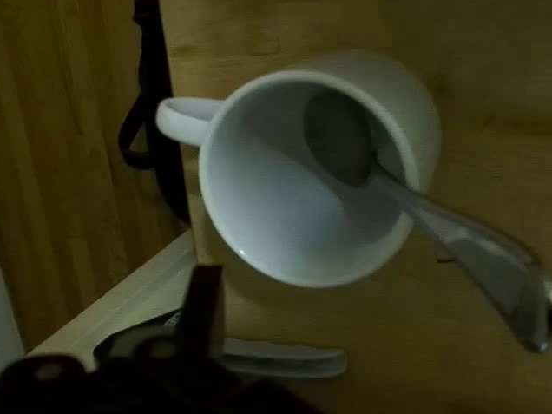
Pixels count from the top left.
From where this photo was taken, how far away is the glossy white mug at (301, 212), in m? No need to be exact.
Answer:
0.27 m.
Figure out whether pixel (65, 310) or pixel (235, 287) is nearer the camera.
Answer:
Pixel (235, 287).
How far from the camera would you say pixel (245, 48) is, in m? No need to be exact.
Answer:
0.32 m.
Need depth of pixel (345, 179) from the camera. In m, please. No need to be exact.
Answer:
0.29 m.
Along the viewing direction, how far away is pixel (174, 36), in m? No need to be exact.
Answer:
0.33 m.
